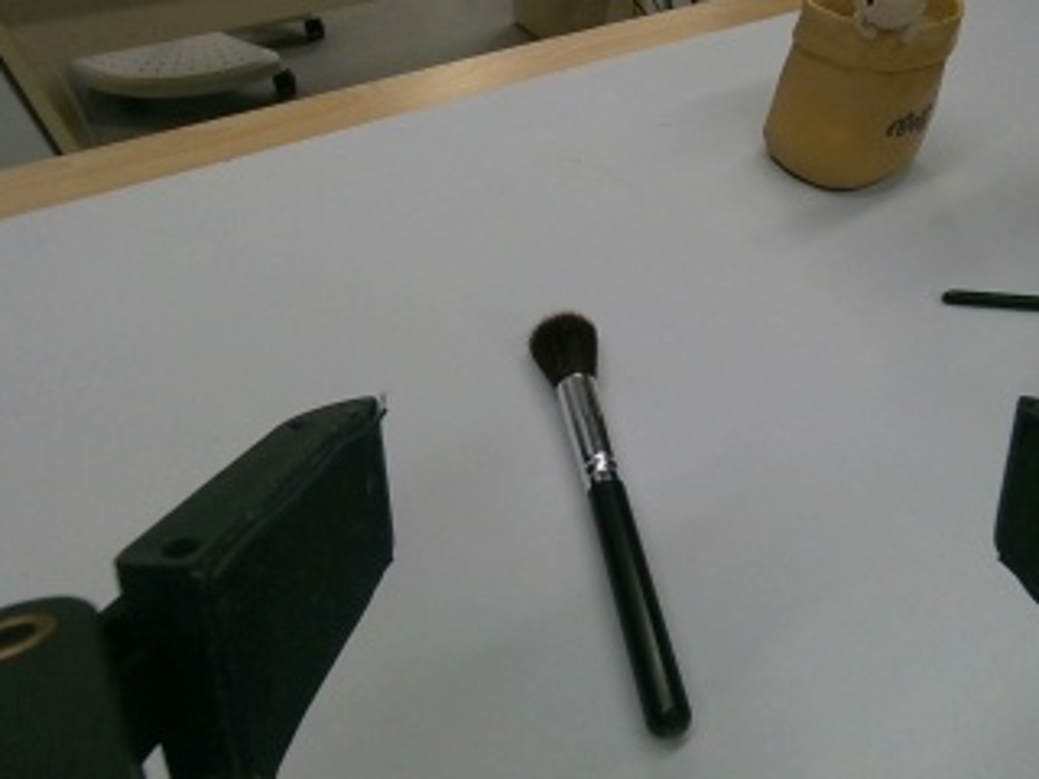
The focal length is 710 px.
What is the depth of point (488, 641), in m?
0.193
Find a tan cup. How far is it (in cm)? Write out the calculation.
Location: (862, 89)
Edge pixels: (787, 61), (932, 107)
Apparent size = sqrt((932 - 787)^2 + (107 - 61)^2) = 152 px
Real size: about 7.3 cm
Depth = focal length * real size / apparent size = 710 * 7.3 / 152 = 34.1 cm
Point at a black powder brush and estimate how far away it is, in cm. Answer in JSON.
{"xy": [608, 520], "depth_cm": 21.0}
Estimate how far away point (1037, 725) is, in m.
0.180
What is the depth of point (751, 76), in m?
0.446
